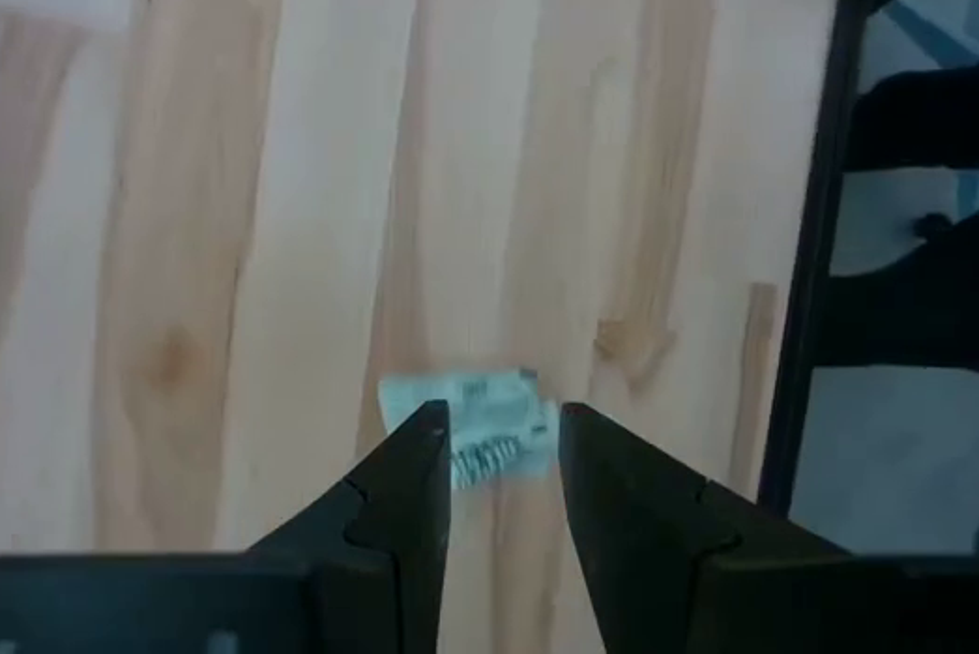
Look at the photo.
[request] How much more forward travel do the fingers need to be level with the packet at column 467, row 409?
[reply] Estimated 10.0 cm.
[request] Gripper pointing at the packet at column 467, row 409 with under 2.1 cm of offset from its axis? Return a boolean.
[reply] false
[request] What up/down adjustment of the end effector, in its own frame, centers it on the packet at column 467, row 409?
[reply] Move 5.0 cm down.
